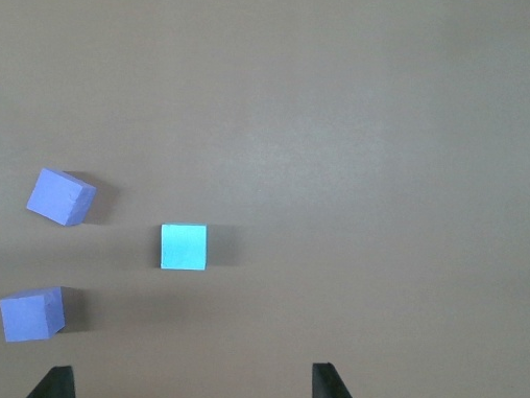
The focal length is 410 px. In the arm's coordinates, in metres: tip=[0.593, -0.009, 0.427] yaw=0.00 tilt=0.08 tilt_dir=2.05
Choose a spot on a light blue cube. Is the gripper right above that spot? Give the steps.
Light blue cube: at (185, 248)
Spot straight below the gripper: (222, 249)
Error right in the picture ≈ -0.047 m
Error up in the picture ≈ 0.009 m
Picture right, in the arm's axes = (cos(yaw), sin(yaw)) = (cos(0.00), sin(0.00)) = (1.000, 0.000)
Picture up, in the arm's axes = (-sin(yaw), cos(yaw)) = (0.000, 1.000)
Move = error right * picture right + error up * picture up = -0.047 * (1.000, 0.000) + 0.009 * (0.000, 1.000) = (-0.047, 0.009) m
New position = tip + move = (0.593, -0.009) + (-0.047, 0.009) = (0.546, 0.000) m
Distance to move = sqrt((-0.047)^2 + 0.009^2) = 0.048 m
Lined up (within 0.02 m)? 0.048 >= 0.02, so no
